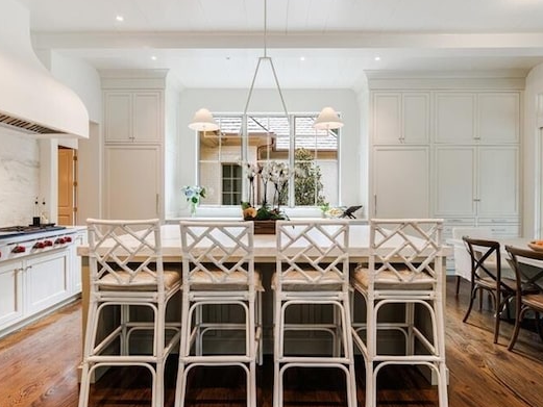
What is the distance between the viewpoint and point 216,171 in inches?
234

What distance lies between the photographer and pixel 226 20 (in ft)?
11.6

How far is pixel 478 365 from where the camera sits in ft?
8.28

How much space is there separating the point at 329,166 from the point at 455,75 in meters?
2.17

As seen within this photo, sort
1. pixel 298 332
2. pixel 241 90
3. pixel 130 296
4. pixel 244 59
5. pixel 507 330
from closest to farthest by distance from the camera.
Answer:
pixel 130 296 → pixel 298 332 → pixel 507 330 → pixel 244 59 → pixel 241 90

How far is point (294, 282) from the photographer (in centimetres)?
203

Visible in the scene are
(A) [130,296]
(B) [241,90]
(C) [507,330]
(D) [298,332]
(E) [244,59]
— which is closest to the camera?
(A) [130,296]

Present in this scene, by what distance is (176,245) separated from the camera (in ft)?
7.59

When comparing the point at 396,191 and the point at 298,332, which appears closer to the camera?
the point at 298,332

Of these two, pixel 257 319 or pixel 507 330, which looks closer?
pixel 257 319

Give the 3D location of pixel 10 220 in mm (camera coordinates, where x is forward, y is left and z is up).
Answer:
(3557, 2566, -165)

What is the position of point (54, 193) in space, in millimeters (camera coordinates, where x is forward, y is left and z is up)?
(3969, 2379, 114)

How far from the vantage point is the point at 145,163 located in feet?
16.6

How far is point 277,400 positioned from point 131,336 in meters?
1.25

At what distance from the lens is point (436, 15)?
3.46 meters

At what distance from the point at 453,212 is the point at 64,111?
16.1 feet

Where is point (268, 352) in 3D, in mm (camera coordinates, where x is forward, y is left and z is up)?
(2651, 23, -1098)

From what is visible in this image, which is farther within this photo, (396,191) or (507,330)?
(396,191)

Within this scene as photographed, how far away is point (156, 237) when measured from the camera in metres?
1.97

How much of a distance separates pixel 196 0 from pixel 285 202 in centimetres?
338

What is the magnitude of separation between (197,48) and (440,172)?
3.62 meters

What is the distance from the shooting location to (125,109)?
5036 millimetres

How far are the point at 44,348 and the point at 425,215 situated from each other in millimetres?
4672
